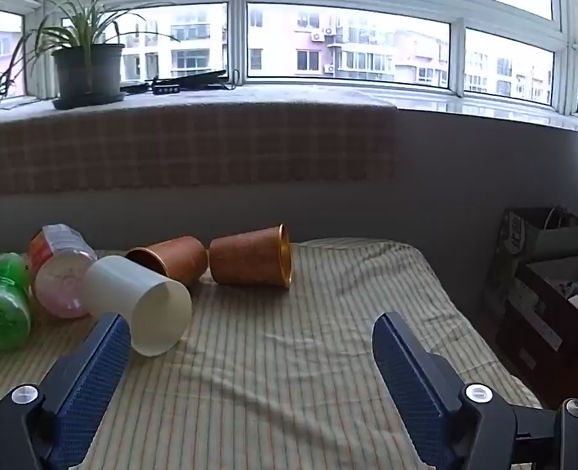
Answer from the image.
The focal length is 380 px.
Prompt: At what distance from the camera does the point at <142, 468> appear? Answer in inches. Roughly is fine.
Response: 8 in

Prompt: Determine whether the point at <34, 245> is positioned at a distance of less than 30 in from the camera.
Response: Yes

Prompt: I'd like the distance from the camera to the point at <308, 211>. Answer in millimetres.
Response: 634 mm

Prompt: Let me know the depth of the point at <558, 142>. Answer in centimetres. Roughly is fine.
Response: 68 cm

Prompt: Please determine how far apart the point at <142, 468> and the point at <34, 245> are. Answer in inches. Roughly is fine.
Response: 11 in

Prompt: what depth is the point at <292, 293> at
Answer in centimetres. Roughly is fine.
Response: 42 cm

